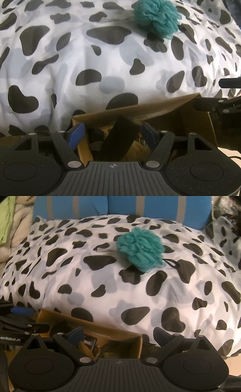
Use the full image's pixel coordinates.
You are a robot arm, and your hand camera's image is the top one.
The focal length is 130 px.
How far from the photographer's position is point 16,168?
0.146 ft

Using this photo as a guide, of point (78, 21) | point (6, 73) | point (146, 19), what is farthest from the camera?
point (78, 21)

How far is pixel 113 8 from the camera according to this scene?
13.72 inches

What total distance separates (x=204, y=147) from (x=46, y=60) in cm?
27.5

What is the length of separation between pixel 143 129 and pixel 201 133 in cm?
20.8

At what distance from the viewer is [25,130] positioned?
0.24 m

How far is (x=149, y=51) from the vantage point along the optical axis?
0.960 feet

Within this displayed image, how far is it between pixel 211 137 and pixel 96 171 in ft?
0.90

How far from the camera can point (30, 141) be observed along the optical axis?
7.7cm

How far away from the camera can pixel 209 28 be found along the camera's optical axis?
413mm

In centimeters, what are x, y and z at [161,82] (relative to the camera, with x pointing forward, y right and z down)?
(28.7, 9.3, -3.5)

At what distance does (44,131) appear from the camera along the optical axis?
253 mm

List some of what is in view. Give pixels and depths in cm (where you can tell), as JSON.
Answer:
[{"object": "cow-print duvet", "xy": [82, 52], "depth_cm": 24.9}, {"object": "teal mesh bath pouf", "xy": [156, 16]}, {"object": "cardboard box", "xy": [167, 108], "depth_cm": 27.2}]

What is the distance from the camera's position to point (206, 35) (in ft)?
1.23

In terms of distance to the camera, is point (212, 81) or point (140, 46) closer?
point (140, 46)

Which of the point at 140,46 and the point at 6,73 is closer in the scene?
the point at 6,73

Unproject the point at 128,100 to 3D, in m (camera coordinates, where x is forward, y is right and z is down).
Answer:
(0.271, 0.016, 0.005)

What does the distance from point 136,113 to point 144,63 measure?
0.11 metres
